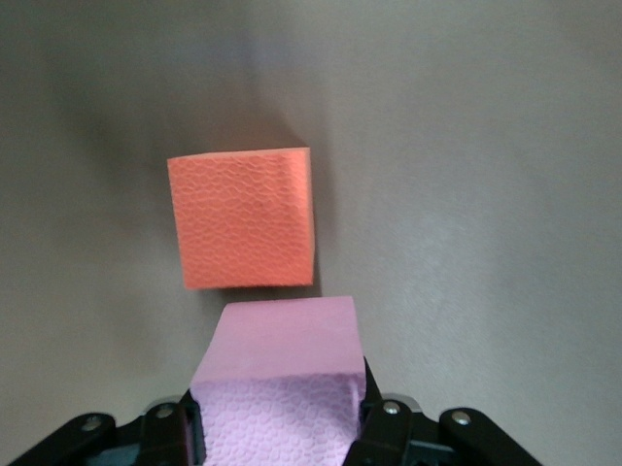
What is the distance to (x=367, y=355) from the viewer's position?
24.5 cm

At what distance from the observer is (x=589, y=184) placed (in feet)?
0.703

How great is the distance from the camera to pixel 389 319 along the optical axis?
0.238 m

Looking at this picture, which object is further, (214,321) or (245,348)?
(214,321)

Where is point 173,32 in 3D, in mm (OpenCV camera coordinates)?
(-77, -111, 204)

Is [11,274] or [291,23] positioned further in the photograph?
[11,274]

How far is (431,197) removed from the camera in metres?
0.220

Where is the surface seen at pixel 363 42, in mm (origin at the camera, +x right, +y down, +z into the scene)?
(27, -104, 202)

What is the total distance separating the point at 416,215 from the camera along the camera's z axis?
0.729 ft

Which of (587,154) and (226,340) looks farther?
(587,154)

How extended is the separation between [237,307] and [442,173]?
13.6cm

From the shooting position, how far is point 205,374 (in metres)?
0.125

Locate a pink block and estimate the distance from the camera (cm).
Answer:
(283,383), 11.9 cm

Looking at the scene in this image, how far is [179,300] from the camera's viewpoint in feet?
0.787

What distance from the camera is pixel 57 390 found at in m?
0.261

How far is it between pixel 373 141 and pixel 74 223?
0.189 meters

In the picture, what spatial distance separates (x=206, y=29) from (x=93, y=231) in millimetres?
138

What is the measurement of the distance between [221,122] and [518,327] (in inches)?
8.70
